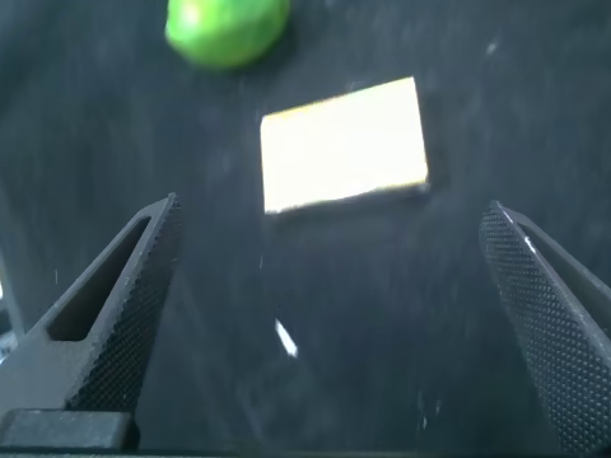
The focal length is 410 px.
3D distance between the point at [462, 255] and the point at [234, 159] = 16.1 cm
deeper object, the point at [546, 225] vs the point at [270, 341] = the point at [270, 341]
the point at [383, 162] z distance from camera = 23.2 cm
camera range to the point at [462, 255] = 22.1 cm
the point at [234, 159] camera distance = 28.8 cm
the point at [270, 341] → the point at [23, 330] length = 22.6 cm
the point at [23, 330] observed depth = 33.1 cm
